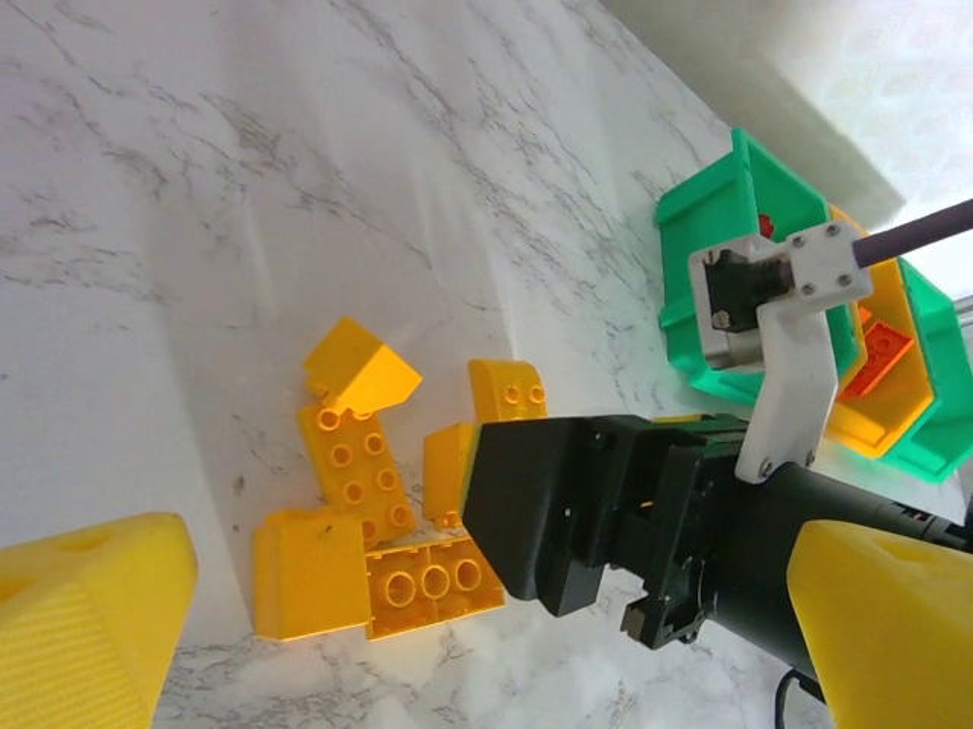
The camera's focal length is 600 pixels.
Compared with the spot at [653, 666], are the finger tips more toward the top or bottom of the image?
top
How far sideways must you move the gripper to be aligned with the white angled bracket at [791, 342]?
right by 8.6 cm
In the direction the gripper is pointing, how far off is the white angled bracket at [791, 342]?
around 8.5 cm
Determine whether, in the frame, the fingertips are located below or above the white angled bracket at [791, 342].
below
